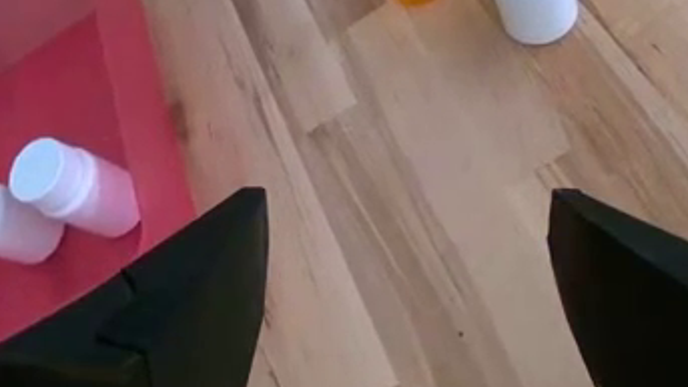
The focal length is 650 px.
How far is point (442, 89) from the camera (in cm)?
35.6
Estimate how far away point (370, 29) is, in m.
0.390
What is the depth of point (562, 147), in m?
0.319
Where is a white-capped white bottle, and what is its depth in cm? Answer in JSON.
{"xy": [67, 181], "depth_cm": 34.0}
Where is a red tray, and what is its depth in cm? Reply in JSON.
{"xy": [27, 63], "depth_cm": 49.2}
